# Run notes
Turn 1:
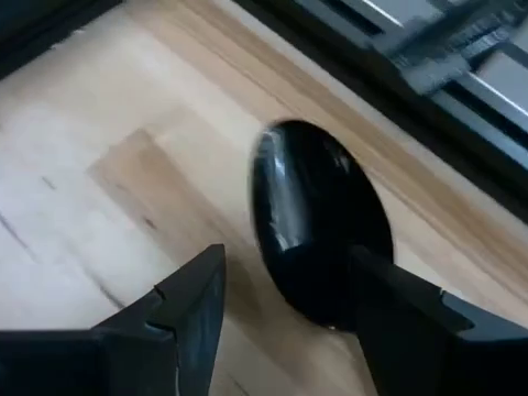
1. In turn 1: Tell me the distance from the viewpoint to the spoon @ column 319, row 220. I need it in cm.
11.6 centimetres
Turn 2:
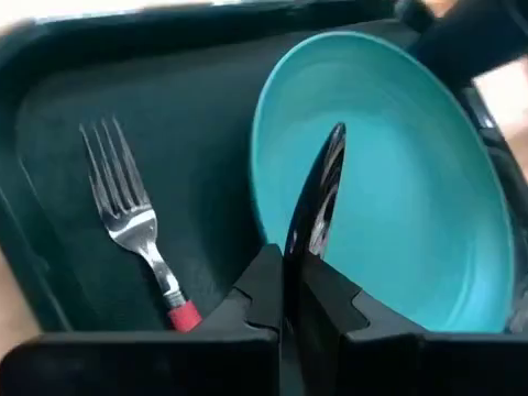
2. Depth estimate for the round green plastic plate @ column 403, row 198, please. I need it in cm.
31.0 centimetres
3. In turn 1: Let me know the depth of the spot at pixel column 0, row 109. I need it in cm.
12.6 centimetres
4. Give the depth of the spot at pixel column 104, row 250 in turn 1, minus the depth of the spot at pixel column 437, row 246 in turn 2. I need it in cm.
-19.8 centimetres
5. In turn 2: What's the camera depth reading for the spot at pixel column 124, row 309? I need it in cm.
18.4 centimetres
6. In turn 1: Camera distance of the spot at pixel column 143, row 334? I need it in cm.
5.7 centimetres
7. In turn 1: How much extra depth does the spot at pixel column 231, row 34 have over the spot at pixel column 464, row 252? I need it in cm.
2.4 centimetres
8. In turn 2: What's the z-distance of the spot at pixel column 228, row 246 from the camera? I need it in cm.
22.4 centimetres
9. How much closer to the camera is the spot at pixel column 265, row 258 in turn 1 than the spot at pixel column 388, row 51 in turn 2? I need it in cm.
17.4 centimetres
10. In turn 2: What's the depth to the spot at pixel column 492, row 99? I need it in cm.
46.8 centimetres
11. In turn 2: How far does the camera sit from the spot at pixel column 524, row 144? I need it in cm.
47.7 centimetres
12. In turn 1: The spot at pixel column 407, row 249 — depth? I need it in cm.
12.3 centimetres
